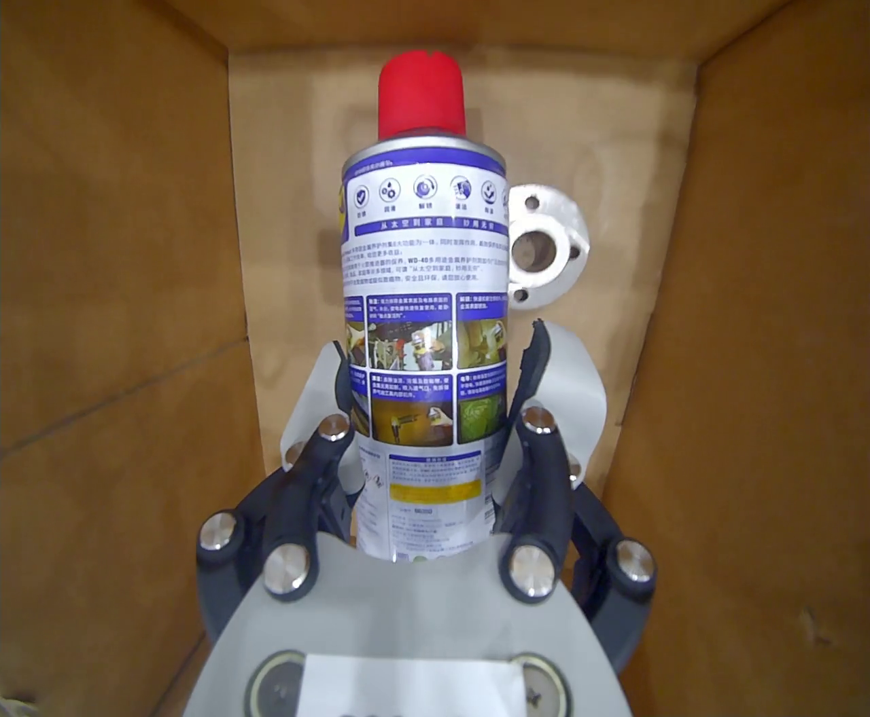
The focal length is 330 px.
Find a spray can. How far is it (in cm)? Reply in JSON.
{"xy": [425, 284], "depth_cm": 9.0}
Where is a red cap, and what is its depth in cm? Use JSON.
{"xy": [422, 94], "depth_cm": 9.7}
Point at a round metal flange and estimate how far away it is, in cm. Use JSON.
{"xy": [548, 248], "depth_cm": 14.1}
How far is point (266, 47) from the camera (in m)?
0.137
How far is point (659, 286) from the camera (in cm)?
15.0
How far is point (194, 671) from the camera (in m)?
0.157
